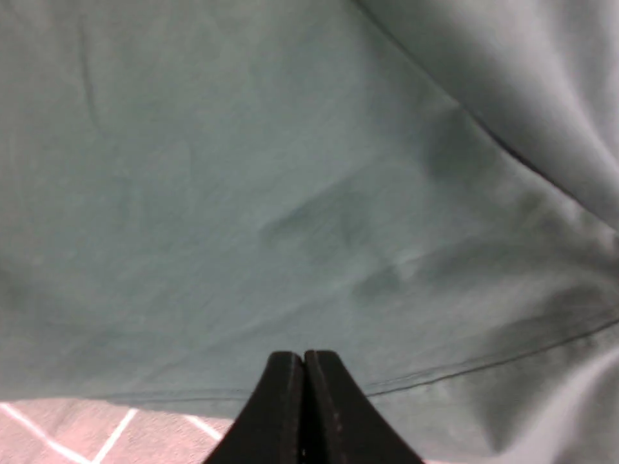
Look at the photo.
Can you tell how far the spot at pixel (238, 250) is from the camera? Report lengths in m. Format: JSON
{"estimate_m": 0.238}
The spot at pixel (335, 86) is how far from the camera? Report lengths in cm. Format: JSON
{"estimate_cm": 24.1}
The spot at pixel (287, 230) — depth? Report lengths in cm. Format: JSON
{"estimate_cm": 24.0}
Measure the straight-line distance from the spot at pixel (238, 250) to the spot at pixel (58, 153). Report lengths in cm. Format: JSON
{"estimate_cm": 8.2}
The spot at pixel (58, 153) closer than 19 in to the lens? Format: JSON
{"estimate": true}
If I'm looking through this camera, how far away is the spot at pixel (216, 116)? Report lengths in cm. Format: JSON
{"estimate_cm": 23.8}
